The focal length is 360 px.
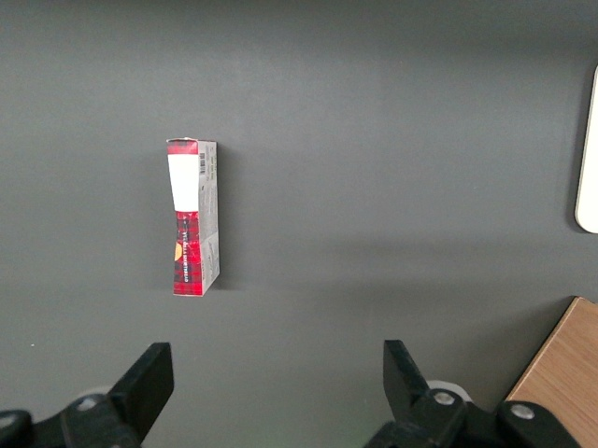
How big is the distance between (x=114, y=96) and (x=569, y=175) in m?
0.676

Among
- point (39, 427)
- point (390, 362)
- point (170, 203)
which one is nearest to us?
point (39, 427)

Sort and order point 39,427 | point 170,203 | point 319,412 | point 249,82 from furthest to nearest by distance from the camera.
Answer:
point 319,412 → point 170,203 → point 249,82 → point 39,427

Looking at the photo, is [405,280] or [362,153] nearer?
[362,153]

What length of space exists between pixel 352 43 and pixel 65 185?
46.5 centimetres

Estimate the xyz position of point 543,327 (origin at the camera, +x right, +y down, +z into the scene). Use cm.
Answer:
(39.7, 16.2, 59.2)

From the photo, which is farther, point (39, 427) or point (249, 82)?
point (249, 82)

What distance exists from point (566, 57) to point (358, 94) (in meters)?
0.294

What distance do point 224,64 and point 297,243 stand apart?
0.908 feet

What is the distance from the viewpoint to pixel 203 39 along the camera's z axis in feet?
1.629

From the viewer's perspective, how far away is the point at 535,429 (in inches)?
3.36

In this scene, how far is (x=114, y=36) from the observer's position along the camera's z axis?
0.496m

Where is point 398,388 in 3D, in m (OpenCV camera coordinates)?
(0.031, 0.051, 0.115)

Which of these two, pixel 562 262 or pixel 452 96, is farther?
pixel 562 262

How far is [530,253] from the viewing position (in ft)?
1.853

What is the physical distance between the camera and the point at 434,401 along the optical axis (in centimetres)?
9.5

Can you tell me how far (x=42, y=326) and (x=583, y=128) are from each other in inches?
35.06

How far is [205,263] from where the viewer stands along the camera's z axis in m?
0.486

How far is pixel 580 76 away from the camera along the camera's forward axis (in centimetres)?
50.9

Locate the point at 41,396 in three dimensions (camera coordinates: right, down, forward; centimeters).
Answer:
(-44.7, 28.8, 62.0)

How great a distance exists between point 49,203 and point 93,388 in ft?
1.105

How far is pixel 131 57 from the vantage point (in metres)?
0.501

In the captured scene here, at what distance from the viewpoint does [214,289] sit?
1.900 ft
